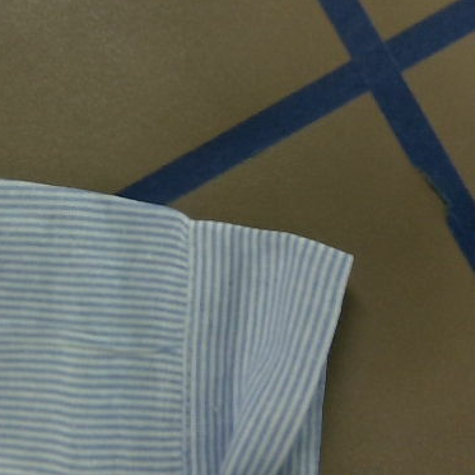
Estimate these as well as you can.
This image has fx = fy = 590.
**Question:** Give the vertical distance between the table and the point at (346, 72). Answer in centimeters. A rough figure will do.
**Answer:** 0 cm.

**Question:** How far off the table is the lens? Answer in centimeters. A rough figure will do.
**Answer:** 17 cm.

